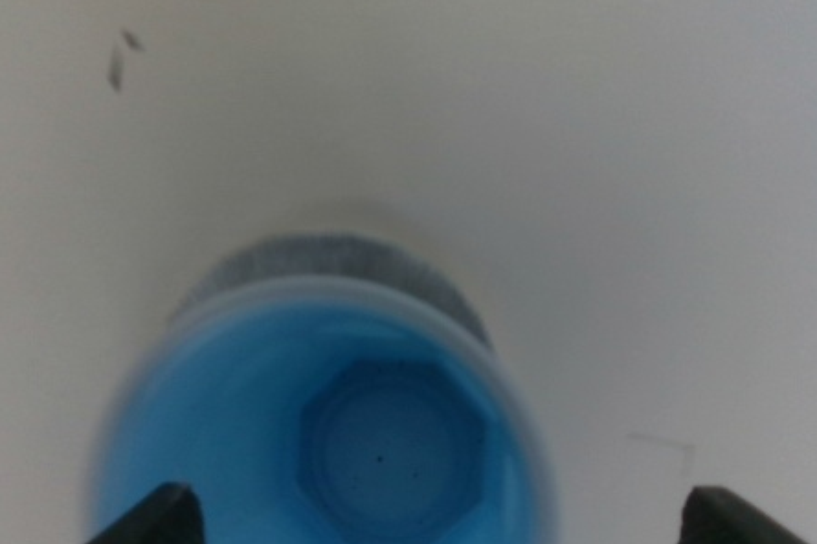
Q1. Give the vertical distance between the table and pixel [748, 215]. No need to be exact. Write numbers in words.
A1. Zero inches.

